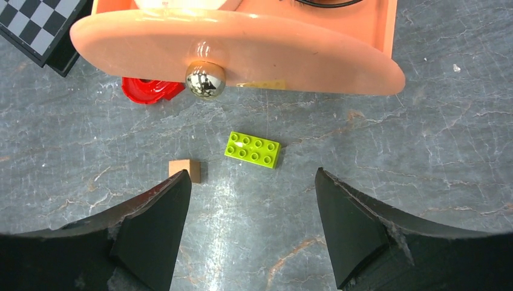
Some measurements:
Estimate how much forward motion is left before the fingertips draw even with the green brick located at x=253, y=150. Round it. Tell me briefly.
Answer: 5 in along the approach axis.
